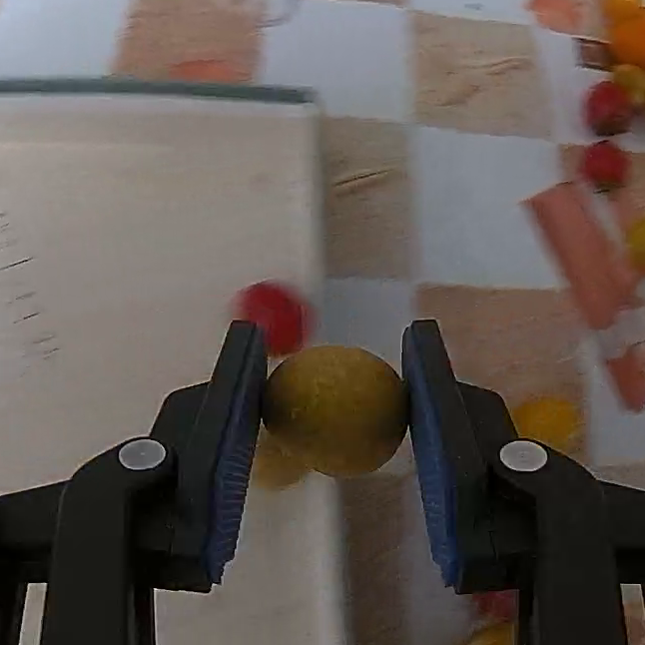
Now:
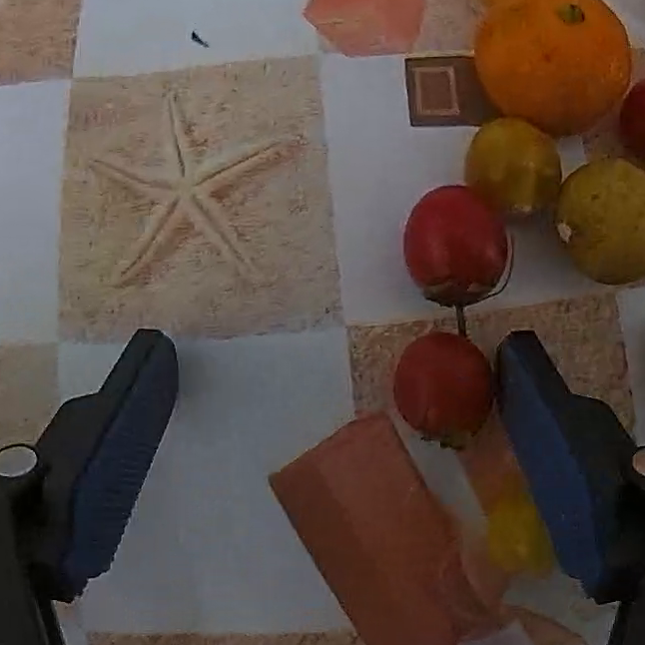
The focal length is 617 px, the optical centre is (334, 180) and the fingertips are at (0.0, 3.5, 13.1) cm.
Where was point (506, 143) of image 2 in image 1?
[629, 70]
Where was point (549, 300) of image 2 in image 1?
out of view
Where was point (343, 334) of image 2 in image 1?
[554, 145]
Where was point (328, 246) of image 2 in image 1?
[545, 107]
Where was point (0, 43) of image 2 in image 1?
out of view
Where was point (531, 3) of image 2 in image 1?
[637, 13]
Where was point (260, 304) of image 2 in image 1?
[514, 124]
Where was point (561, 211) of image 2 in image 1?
out of view
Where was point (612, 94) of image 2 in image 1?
out of view
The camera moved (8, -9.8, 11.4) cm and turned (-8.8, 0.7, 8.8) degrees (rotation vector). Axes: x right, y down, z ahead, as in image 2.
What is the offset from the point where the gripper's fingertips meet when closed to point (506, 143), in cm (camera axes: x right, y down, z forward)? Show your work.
Same point in image 1: (629, 70)
Lens distortion: too large to triangulate
Estimated depth ~ 12.4 cm
Right of the camera ~ 3.6 cm
Down from the camera ~ -0.8 cm
Offset = (right, down, depth) - fingertips = (3.6, -0.8, 12.4) - (0.0, 3.5, 13.1) = (3.6, -4.3, -0.7) cm
Would closing now pinch that exact spot? no
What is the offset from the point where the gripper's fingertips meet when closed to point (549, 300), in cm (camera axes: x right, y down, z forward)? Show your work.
Same point in image 1: out of view, so can't triangulate
Estimated depth ~ 13.0 cm
Right of the camera ~ 4.8 cm
Down from the camera ~ 2.7 cm
Offset = (right, down, depth) - fingertips = (4.8, 2.7, 13.0) - (0.0, 3.5, 13.1) = (4.8, -0.8, -0.1) cm
Would closing now pinch that exact spot? maybe
